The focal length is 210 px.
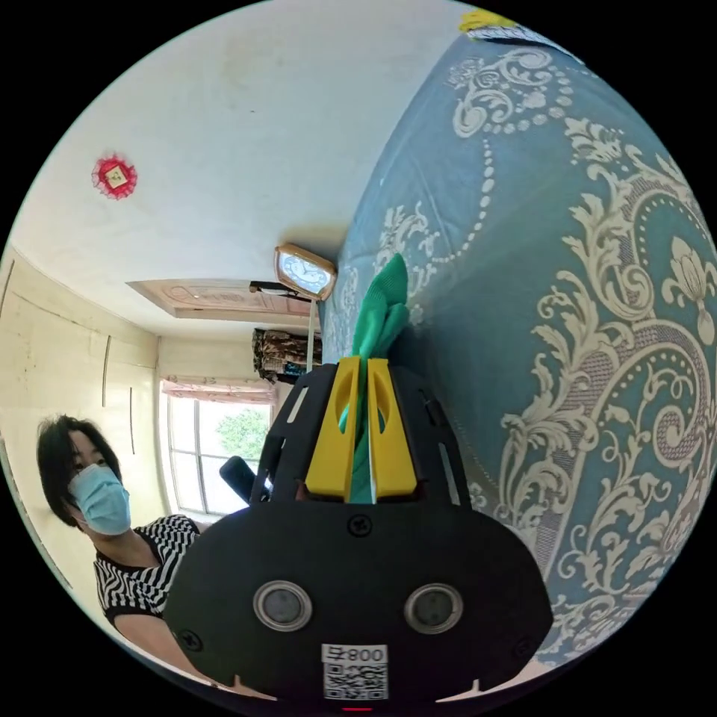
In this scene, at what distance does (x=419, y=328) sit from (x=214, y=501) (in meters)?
4.445

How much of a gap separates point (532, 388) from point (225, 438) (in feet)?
12.592

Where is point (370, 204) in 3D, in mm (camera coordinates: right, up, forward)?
(26, 474, 518)

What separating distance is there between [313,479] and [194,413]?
13.019 ft

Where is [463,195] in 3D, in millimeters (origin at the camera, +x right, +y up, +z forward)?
(125, 205, 188)

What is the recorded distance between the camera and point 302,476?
0.199 ft

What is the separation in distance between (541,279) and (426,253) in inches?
7.64

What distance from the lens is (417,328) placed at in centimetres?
30.0

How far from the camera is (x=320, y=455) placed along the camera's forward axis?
6.8 centimetres

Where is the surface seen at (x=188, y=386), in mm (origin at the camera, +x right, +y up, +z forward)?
(-2680, -352, 2579)

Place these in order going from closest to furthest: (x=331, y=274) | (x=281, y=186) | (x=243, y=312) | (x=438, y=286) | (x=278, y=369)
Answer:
(x=438, y=286)
(x=281, y=186)
(x=331, y=274)
(x=243, y=312)
(x=278, y=369)

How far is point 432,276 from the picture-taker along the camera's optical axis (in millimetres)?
265

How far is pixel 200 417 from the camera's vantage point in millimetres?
2804

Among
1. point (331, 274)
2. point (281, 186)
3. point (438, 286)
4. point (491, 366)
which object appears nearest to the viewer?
point (491, 366)

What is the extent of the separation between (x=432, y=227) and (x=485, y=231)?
113 mm

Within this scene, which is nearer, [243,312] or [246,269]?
[246,269]

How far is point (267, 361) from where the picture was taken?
2285mm

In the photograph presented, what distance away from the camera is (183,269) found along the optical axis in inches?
38.48

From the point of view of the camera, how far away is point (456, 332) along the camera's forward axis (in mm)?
218

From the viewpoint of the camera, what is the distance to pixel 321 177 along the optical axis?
0.519 meters

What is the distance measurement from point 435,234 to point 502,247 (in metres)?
0.132

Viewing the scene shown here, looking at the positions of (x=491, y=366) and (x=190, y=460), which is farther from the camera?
(x=190, y=460)
